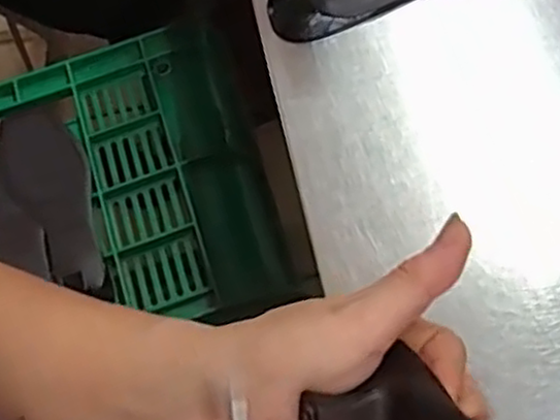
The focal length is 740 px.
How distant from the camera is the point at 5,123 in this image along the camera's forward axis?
741 millimetres

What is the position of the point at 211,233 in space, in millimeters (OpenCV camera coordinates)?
(-61, 21, 672)

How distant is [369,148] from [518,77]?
9.9cm

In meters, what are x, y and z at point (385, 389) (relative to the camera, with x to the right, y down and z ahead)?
(0.040, 0.068, 0.284)

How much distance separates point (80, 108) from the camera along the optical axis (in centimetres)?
73.4

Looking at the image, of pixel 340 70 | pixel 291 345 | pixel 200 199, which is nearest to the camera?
pixel 291 345

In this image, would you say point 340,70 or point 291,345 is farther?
point 340,70

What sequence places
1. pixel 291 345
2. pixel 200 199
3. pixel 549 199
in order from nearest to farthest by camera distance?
pixel 291 345 → pixel 549 199 → pixel 200 199

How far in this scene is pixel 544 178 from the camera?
0.416 metres

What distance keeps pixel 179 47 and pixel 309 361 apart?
52.7 cm

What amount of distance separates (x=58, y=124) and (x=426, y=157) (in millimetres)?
433

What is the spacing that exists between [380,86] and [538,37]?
0.102 metres

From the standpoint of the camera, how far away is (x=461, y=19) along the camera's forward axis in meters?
0.454

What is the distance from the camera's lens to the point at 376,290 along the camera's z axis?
0.289 meters

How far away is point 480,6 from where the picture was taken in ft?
1.506

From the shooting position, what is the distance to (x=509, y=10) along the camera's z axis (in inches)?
17.92

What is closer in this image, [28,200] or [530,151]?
[530,151]

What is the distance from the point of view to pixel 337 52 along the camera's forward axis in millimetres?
464

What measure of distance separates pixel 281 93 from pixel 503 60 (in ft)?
0.450

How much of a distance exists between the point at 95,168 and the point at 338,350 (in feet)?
1.588

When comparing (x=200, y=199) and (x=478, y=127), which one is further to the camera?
(x=200, y=199)

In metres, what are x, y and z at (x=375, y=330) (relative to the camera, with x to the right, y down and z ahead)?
(0.036, 0.045, 0.281)

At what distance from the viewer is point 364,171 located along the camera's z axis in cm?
42.9
